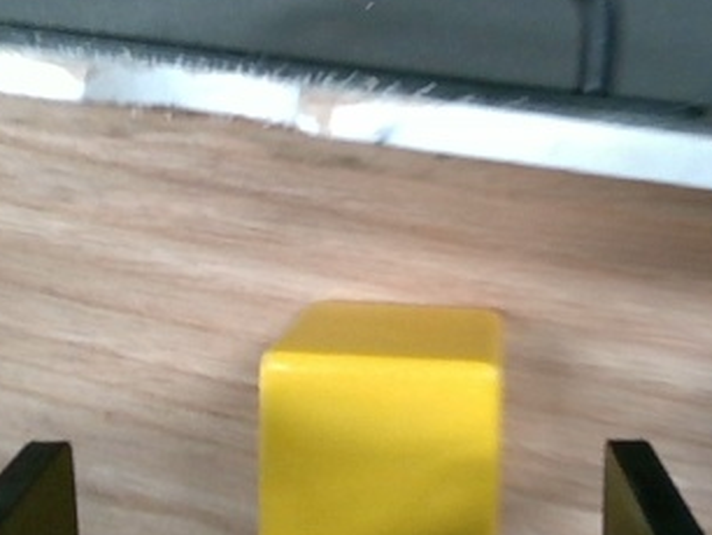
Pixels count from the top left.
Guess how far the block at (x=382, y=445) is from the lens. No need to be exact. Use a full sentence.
The estimated depth of the block at (x=382, y=445) from the camera is 17 cm.

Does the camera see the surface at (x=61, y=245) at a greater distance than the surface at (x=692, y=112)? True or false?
True

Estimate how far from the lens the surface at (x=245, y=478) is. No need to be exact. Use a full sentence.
Looking through the camera, the surface at (x=245, y=478) is about 25 cm away.

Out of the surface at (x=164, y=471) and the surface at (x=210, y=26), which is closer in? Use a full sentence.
Of the surface at (x=210, y=26) and the surface at (x=164, y=471), the one nearer the lens is the surface at (x=164, y=471).

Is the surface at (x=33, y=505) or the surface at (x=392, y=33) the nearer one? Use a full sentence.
Of the surface at (x=33, y=505) and the surface at (x=392, y=33), the camera is closer to the surface at (x=33, y=505).

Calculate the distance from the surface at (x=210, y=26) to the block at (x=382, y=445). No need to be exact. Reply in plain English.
Straight-line distance, the surface at (x=210, y=26) to the block at (x=382, y=445): 22 cm.

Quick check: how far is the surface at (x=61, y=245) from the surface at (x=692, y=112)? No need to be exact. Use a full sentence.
The straight-line distance between the surface at (x=61, y=245) and the surface at (x=692, y=112) is 16 cm.

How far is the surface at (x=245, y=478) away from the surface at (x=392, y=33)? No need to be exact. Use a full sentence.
From the surface at (x=245, y=478) to the surface at (x=392, y=33) it is 17 cm.

